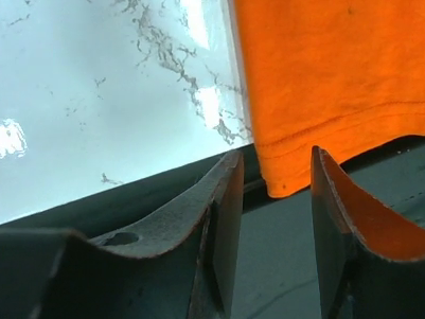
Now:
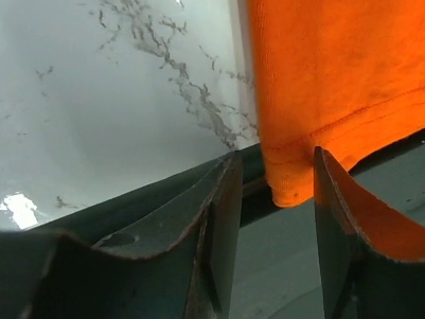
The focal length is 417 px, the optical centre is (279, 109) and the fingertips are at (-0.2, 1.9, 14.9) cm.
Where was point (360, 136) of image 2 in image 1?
[338, 141]
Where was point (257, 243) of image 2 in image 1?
[256, 231]
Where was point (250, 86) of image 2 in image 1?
[244, 96]
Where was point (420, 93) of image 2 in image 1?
[386, 107]
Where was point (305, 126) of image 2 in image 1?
[288, 129]
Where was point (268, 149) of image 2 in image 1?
[259, 146]
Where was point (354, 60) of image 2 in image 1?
[325, 78]
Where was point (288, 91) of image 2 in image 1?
[272, 100]
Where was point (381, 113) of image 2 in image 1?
[353, 122]
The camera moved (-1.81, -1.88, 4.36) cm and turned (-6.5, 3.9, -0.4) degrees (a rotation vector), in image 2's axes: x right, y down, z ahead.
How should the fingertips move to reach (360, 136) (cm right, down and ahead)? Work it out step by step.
In image 1: (338, 141)
Lens distortion: small
With the camera's turn undone = (338, 141) rotated by (6.5, -3.9, 0.4) degrees = (309, 94)
Shift in x = 309 - 360 = -51 px
Pixels from centre = 309 - 279 = 30 px
Depth = (focal length × move right - pixels from centre × move ahead) / shift = (417 × (-1.81) - 30 × 4.36) / (-51) = (-754.77 - 130.8) / (-51) = -885.57 / (-51) = 17.4 cm
Right of the camera = (x - centre x) × depth / focal length = (360 - 279) × 17.4 / 417 = 3.4 cm
Down from the camera = (y - centre y) × depth / focal length = (136 - 109) × 17.4 / 417 = 1.1 cm
Offset = (right, down, depth) - fingertips = (3.4, 1.1, 17.4) - (-0.2, 1.9, 14.9) = (3.6, -0.8, 2.5) cm
If I closed now, would that point be between the fingertips? no
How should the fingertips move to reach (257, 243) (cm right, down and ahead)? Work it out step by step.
In image 1: (256, 231)
Lens distortion: small
With the camera's turn undone = (256, 231) rotated by (6.5, -3.9, 0.4) degrees = (228, 181)
Shift in y = 181 - 243 = -62 px
Pixels from centre = 181 - 109 = 72 px
Depth = (focal length × move down - pixels from centre × move ahead) / shift = (417 × (-1.88) - 72 × 4.36) / (-62) = (-783.96 - 313.92) / (-62) = -1097.88 / (-62) = 17.7 cm
Right of the camera = (x - centre x) × depth / focal length = (257 - 279) × 17.7 / 417 = -0.9 cm
Down from the camera = (y - centre y) × depth / focal length = (243 - 109) × 17.7 / 417 = 5.7 cm
Offset = (right, down, depth) - fingertips = (-0.9, 5.7, 17.7) - (-0.2, 1.9, 14.9) = (-0.7, 3.8, 2.8) cm
If I closed now, would that point be between the fingertips? no
